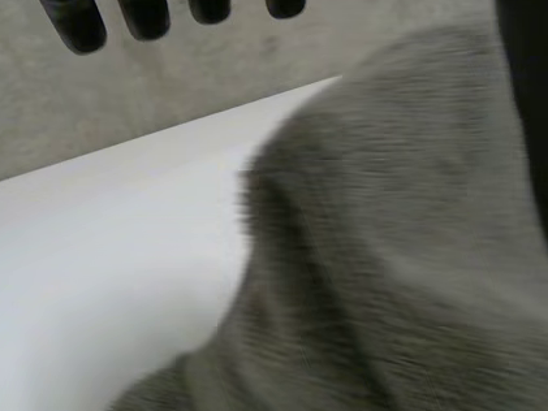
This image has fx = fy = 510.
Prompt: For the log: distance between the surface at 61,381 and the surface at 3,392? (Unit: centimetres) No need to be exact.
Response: 3 centimetres

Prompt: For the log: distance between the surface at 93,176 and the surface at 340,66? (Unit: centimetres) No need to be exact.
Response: 43 centimetres

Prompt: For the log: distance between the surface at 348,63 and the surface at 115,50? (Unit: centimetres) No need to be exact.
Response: 36 centimetres

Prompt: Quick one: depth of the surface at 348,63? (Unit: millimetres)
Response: 805 millimetres

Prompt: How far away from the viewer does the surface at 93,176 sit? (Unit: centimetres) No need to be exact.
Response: 57 centimetres

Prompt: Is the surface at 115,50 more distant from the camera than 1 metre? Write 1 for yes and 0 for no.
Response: 0

